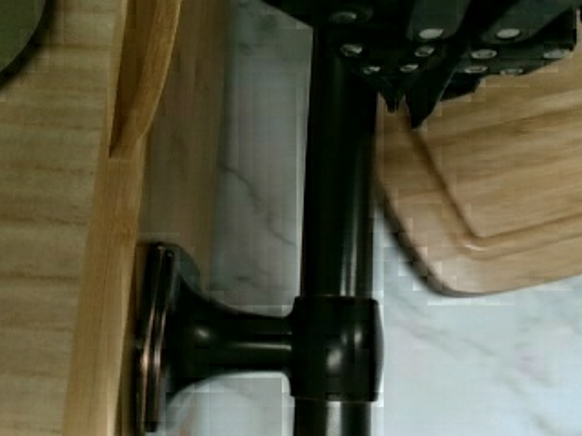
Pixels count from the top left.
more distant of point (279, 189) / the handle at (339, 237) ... Point (279, 189)
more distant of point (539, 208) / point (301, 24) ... Point (301, 24)
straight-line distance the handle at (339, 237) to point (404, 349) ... 127 millimetres
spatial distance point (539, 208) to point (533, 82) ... 58 millimetres
